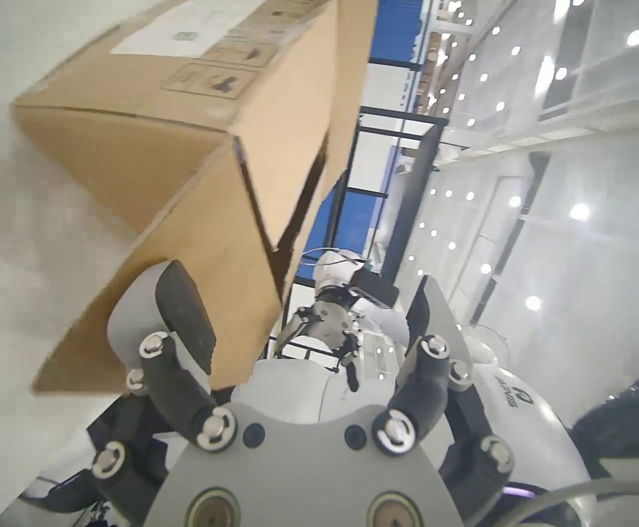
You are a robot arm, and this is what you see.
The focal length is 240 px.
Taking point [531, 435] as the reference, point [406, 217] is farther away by seventy-seven centimetres.
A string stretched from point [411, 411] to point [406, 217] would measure one hundred fourteen centimetres.
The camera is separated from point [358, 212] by three hundred thirteen centimetres.
